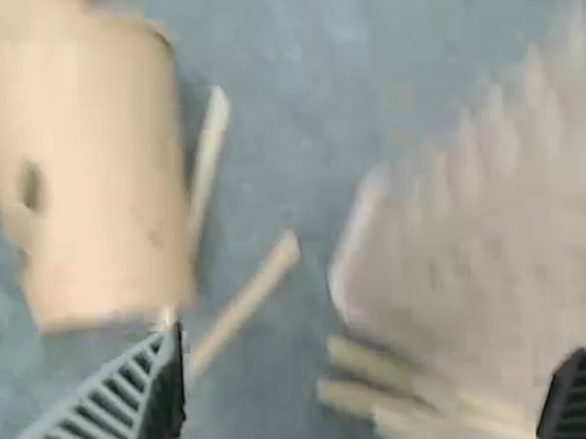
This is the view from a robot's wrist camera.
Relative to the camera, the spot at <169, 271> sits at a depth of 19 centimeters.
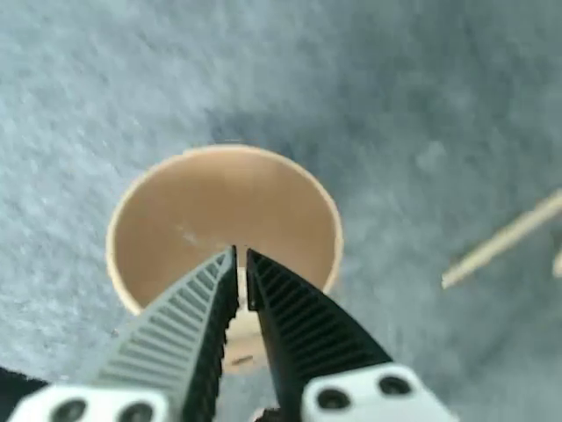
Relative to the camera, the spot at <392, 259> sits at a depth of 21 centimeters.
